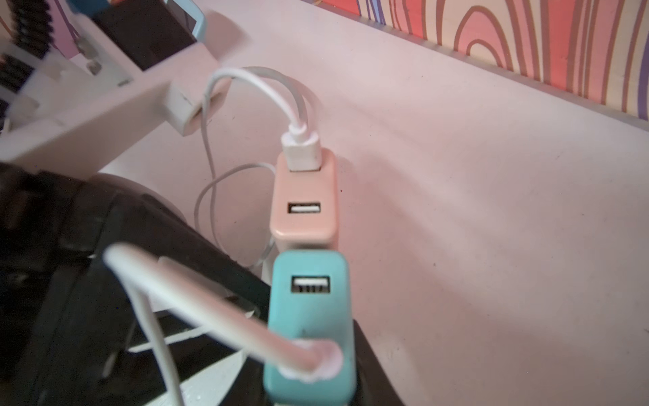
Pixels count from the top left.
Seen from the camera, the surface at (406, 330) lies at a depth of 12.3 cm.
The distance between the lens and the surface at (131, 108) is 8.9 cm.
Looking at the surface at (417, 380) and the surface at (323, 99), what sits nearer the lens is the surface at (417, 380).
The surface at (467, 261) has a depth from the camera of 13.4 cm.
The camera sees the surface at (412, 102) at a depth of 20.0 cm.
